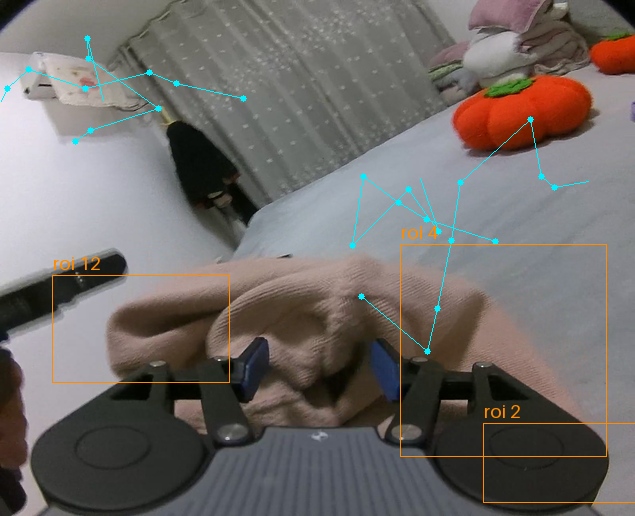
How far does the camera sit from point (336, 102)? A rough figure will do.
Approximately 208 cm.
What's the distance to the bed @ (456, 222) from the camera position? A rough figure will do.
I'd say 40 cm.
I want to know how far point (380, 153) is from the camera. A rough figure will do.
It's about 115 cm away.
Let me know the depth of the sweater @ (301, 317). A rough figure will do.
The sweater @ (301, 317) sits about 15 cm away.
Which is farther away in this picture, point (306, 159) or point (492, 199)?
I think point (306, 159).
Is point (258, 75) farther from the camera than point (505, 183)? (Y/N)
Y
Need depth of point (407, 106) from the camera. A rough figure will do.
210 cm from the camera.
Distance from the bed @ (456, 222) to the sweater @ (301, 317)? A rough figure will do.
It comes to 34 cm.
